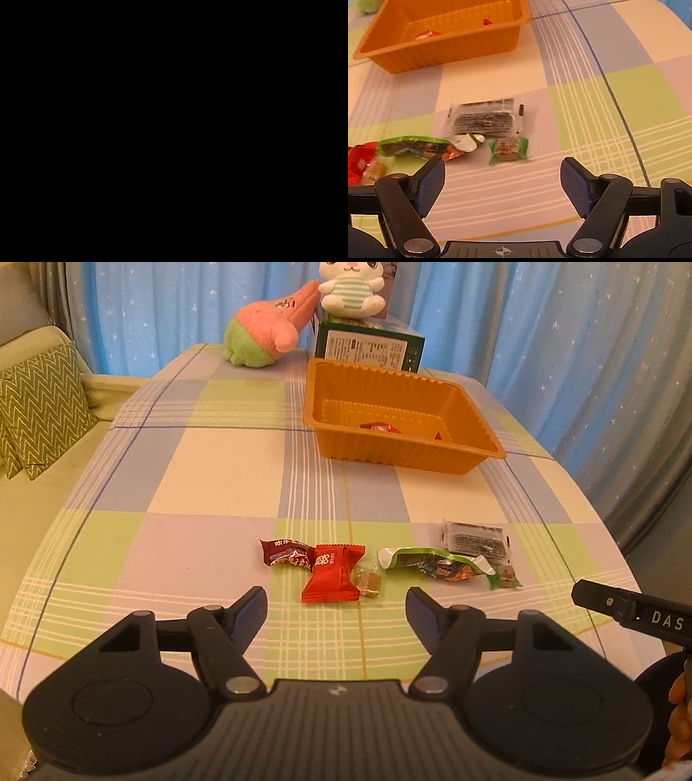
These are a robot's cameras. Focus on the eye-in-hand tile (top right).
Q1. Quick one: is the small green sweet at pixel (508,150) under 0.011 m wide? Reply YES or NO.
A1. NO

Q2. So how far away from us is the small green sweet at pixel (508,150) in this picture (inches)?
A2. approx. 11.0 in

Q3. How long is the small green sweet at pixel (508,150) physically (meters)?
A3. approx. 0.038 m

